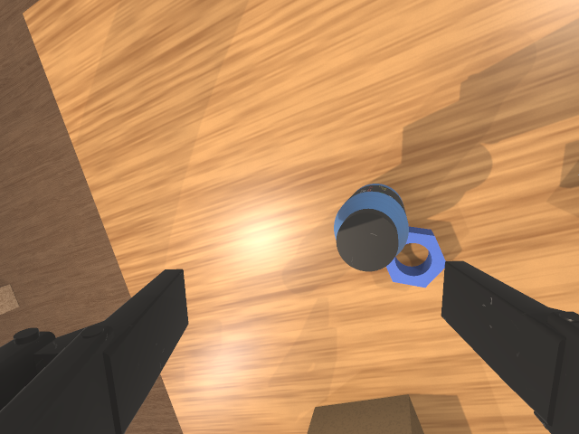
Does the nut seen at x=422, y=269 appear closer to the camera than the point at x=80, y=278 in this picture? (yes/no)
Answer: yes
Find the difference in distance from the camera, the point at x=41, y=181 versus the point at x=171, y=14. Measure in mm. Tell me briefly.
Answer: About 1118 millimetres.
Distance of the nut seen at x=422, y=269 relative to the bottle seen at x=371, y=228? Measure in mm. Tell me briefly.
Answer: ~100 millimetres
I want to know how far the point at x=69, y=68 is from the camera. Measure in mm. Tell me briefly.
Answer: Maybe 306 millimetres.
